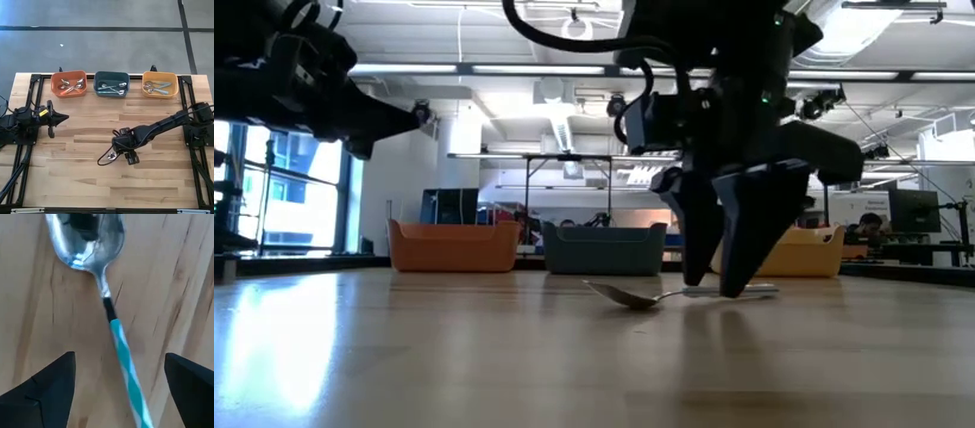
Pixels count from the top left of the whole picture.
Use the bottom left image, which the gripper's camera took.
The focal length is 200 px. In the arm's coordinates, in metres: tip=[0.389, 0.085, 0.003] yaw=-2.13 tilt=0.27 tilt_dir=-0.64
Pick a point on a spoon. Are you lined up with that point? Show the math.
Spoon: at (121, 347)
Where the gripper would land: (126, 359)
Error right in the image ≈ -0.002 m
Error up in the image ≈ 0.007 m
Image right, in the arm's axes = (cos(yaw), sin(yaw)) = (cos(-2.13), sin(-2.13)) = (-0.531, -0.848)
Image up, in the arm's axes = (-sin(yaw), cos(yaw)) = (0.848, -0.531)
Move = error right × image right + error up × image up = -0.002 × (-0.531, -0.848) + 0.007 × (0.848, -0.531) = (0.007, -0.002) m
Target = tip + move = (0.389, 0.085) + (0.007, -0.002) = (0.396, 0.083) m
Distance to move = √(0.007² + (-0.002)²) = 0.007 m
Lined up (within 0.02 m)? 0.007 < 0.02, so yes
